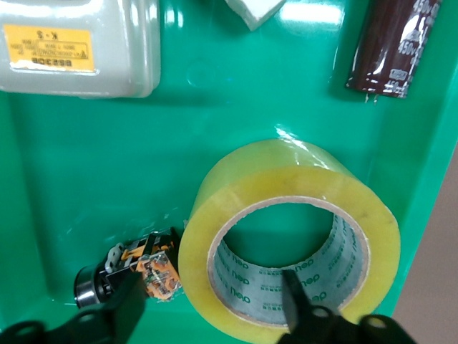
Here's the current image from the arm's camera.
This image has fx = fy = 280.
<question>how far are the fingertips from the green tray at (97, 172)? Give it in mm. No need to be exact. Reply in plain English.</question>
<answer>Around 97 mm, I'd say.</answer>
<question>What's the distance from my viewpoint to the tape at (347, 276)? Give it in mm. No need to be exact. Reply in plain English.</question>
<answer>155 mm.</answer>
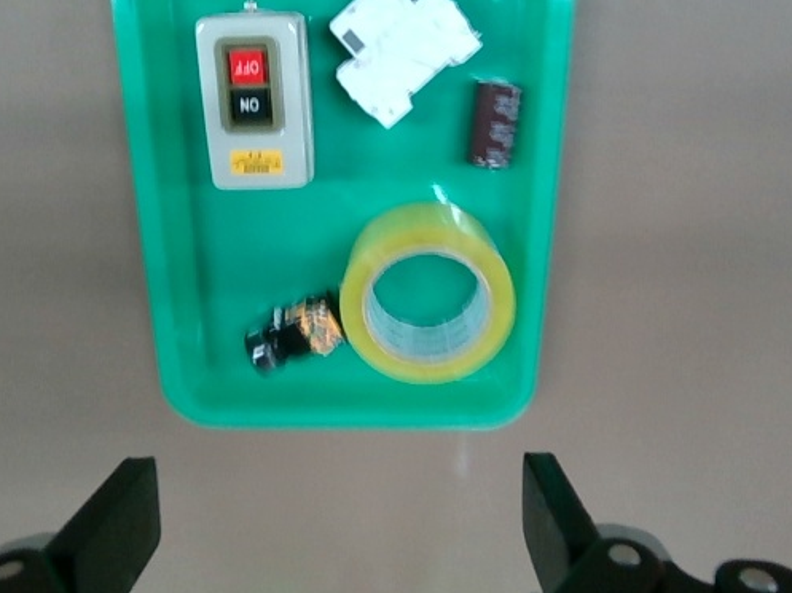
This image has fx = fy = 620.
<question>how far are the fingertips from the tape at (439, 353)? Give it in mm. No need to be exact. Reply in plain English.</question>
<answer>Around 255 mm, I'd say.</answer>
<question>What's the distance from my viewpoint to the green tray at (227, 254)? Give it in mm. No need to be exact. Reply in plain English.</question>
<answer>432 mm.</answer>
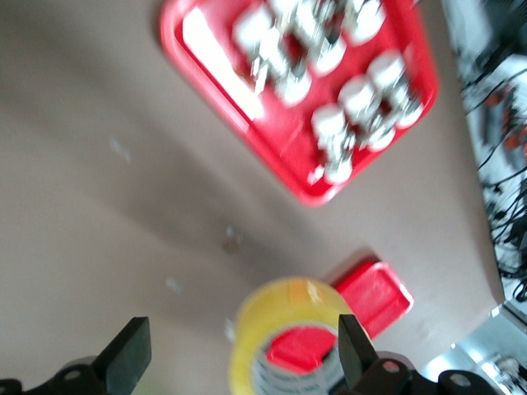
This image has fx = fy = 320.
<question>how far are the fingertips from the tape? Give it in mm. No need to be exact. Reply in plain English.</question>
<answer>Around 150 mm, I'd say.</answer>
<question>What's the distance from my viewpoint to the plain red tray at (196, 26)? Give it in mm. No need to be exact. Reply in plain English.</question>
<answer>339 mm.</answer>
